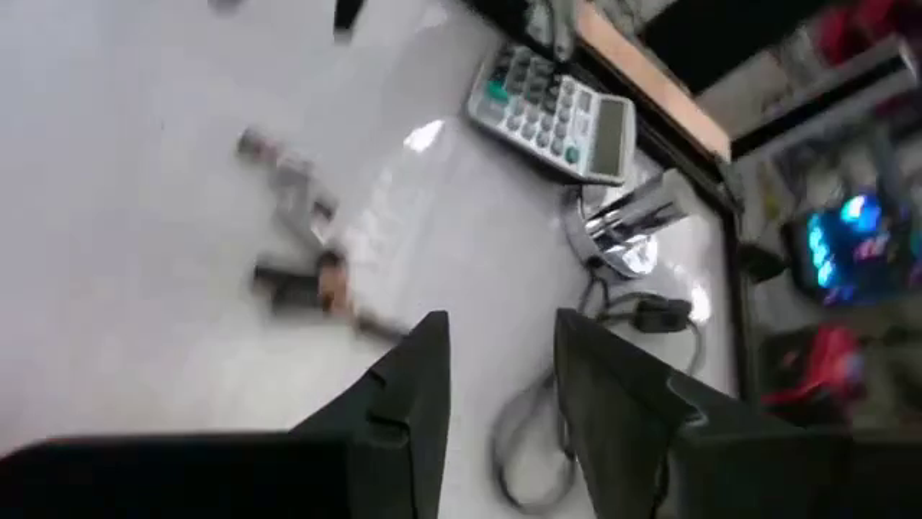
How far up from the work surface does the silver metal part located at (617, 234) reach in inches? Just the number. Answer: 2.9
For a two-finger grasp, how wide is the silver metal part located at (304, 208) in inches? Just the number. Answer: 1.7
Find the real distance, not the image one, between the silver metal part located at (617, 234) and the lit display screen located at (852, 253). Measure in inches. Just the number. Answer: 119.9
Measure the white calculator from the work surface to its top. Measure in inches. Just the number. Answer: 1.7
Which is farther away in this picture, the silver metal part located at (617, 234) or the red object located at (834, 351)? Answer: red object
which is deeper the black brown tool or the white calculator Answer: white calculator
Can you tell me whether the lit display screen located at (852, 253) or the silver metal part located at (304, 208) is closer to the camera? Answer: silver metal part
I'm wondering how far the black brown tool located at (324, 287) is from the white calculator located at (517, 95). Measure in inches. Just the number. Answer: 9.6
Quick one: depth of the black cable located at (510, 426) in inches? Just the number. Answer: 11.2
